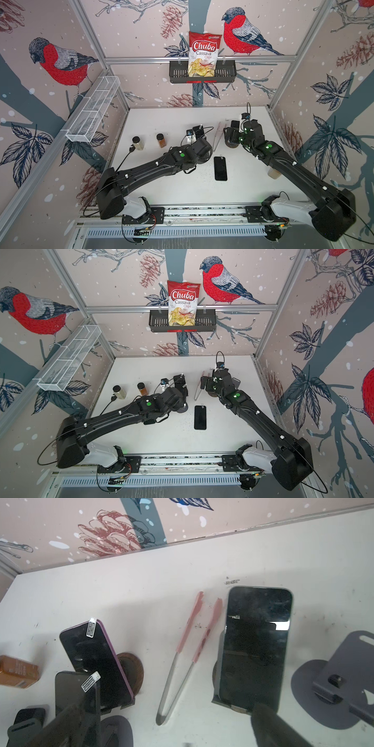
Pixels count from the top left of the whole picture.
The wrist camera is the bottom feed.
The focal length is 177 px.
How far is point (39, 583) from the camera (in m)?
0.604
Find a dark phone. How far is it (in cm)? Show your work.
Location: (254, 648)
Opposite edges: (242, 713), (260, 587)
Apparent size = √((260 - 242)² + (713 - 587)²) = 127 px
True size ≈ 15.1 cm
Depth = focal length × true size / apparent size = 177 × 15.1 / 127 = 21.0 cm
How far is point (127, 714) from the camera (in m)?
0.318
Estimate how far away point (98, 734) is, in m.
0.228
